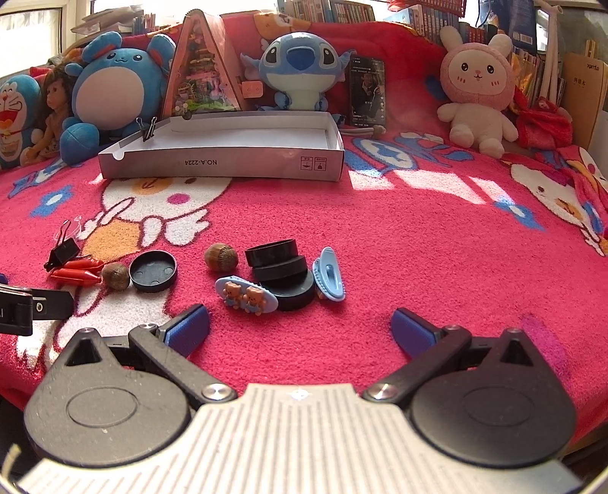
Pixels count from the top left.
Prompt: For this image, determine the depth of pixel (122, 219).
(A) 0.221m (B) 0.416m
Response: (A) 0.221m

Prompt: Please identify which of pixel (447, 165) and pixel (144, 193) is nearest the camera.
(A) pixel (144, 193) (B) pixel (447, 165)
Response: (A) pixel (144, 193)

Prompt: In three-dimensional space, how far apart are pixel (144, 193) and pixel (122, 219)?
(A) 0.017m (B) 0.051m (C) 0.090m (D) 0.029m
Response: (B) 0.051m

